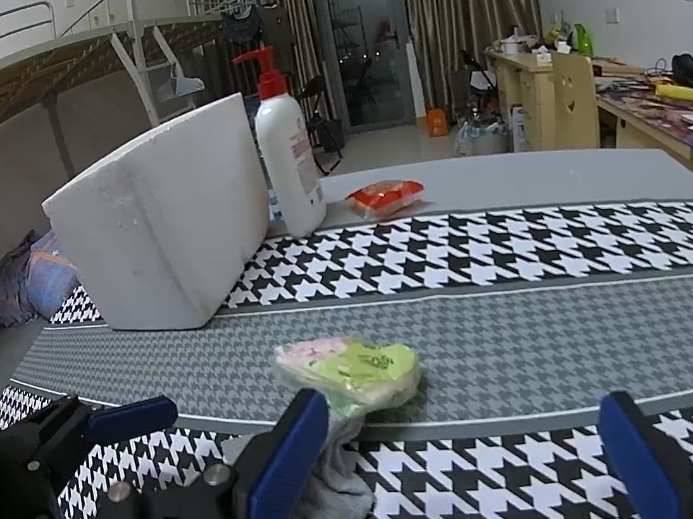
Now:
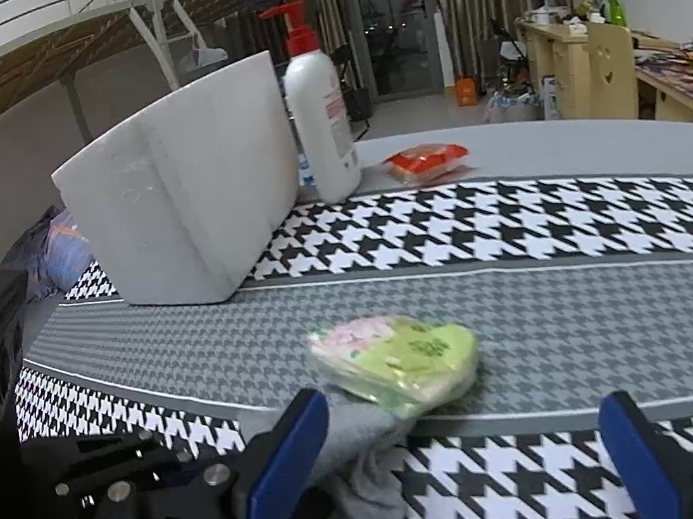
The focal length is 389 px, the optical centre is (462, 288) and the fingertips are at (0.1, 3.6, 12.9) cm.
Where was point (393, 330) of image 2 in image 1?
[347, 346]
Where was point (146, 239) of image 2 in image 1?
[131, 269]
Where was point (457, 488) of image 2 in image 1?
[400, 485]
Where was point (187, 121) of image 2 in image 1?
[169, 159]
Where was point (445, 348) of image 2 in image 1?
[389, 363]
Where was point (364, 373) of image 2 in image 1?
[319, 379]
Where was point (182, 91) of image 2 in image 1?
[164, 130]
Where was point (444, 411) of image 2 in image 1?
[391, 418]
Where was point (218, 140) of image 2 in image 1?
[195, 178]
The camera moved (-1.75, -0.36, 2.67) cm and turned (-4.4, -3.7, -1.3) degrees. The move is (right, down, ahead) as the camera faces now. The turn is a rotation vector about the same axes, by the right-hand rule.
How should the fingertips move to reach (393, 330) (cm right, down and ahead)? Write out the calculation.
Match in image 1: (347, 346)
Lens distortion: too large to triangulate
Depth by eye ~ 16.9 cm
Right of the camera = (x - centre x) * depth / focal length = (393 - 462) * 16.9 / 389 = -3.0 cm
Down from the camera = (y - centre y) * depth / focal length = (330 - 288) * 16.9 / 389 = 1.8 cm
Offset = (right, down, depth) - fingertips = (-3.0, 1.8, 16.9) - (0.1, 3.6, 12.9) = (-3.1, -1.8, 4.0) cm
Between the fingers? no
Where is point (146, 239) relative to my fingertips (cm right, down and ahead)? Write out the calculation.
Match in image 1: (131, 269)
Lens distortion: too large to triangulate
Depth by eye ~ 21.5 cm
Right of the camera ~ -23.4 cm
Down from the camera ~ -3.6 cm
Offset = (right, down, depth) - fingertips = (-23.4, -3.6, 21.5) - (0.1, 3.6, 12.9) = (-23.5, -7.2, 8.6) cm
Between the fingers? no
